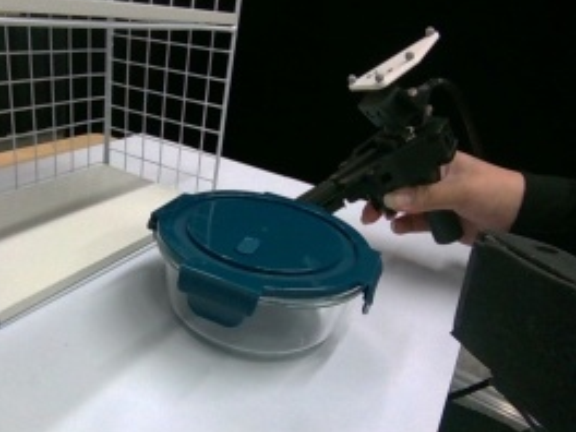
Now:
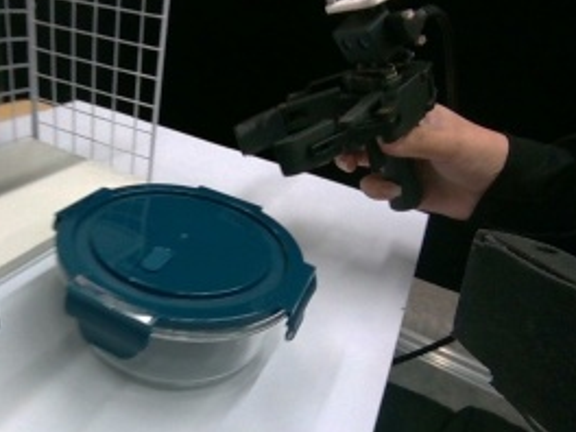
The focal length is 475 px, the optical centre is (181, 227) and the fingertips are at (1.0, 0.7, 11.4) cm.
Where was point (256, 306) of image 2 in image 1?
[337, 281]
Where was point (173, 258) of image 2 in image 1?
[261, 245]
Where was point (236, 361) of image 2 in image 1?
[317, 335]
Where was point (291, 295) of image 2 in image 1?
[365, 273]
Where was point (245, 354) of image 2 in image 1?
[324, 329]
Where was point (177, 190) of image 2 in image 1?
[252, 196]
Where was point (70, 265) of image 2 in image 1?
[176, 250]
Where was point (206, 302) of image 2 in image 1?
[295, 277]
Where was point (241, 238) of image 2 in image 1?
[314, 232]
